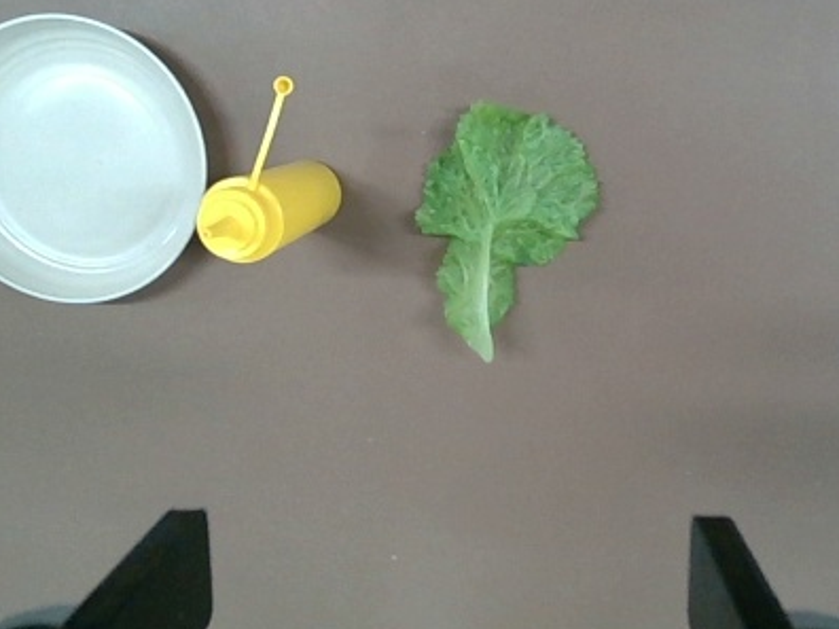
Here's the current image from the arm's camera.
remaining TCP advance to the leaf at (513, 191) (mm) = 404
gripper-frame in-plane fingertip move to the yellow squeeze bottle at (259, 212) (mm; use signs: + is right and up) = -121, 41
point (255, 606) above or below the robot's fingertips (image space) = below
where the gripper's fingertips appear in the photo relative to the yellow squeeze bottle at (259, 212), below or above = below
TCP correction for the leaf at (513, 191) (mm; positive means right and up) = 16, 44
